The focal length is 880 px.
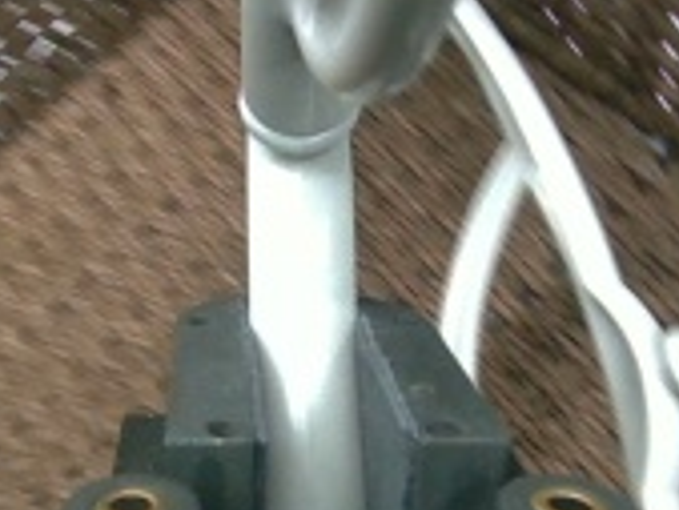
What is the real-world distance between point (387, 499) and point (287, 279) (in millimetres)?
32

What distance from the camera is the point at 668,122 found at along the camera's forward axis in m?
0.24

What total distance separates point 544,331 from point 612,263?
0.084 feet

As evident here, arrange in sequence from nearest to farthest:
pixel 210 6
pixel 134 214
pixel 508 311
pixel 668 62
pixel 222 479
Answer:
pixel 222 479
pixel 668 62
pixel 508 311
pixel 134 214
pixel 210 6

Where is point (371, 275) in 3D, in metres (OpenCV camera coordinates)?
(0.008, 0.006, 0.259)

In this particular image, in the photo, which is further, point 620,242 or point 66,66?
point 66,66

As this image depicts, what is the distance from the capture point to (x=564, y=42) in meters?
0.25

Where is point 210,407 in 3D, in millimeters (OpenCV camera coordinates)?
(-13, 15, 83)

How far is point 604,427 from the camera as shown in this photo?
233 millimetres

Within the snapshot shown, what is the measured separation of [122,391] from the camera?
25.2 cm

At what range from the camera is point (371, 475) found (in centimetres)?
9.2

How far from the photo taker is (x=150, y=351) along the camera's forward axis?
0.26 metres

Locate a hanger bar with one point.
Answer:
(307, 327)

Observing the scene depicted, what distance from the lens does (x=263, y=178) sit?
0.11 meters

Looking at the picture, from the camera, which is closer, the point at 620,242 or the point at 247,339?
the point at 247,339

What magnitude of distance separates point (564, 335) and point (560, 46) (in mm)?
81

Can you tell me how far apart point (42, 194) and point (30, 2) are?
0.07 meters

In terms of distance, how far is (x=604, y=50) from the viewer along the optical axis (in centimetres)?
24.1
